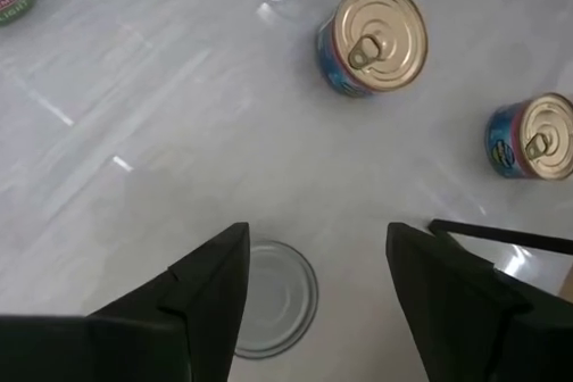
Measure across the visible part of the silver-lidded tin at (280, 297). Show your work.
True span ≈ 8.1 cm
Edges: (272, 356), (288, 245)
Span in pixels = sqrt((288 - 272)^2 + (356 - 245)^2) = 112 px
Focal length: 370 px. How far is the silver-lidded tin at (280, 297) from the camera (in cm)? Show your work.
Distance from the camera = focal length * true span / span in pixels = 370 * 8.1 / 112 = 26.8 cm
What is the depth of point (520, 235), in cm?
26.2
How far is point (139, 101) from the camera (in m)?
0.27
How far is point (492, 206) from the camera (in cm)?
38.5
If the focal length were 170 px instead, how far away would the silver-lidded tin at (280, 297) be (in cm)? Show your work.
Distance from the camera = focal length * true span / span in pixels = 170 * 8.1 / 112 = 12.3 cm
